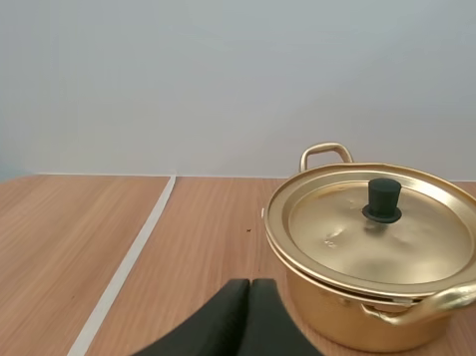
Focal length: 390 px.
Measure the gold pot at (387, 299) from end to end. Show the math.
Real span ≈ 19.0 cm
Endpoints: (322, 143), (438, 336)
Span in the image = √((438 - 322)² + (336 - 143)²) = 225 px
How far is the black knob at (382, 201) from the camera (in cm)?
28.6
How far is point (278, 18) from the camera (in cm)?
40.6
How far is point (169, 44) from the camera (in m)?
0.421
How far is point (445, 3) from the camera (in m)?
0.396
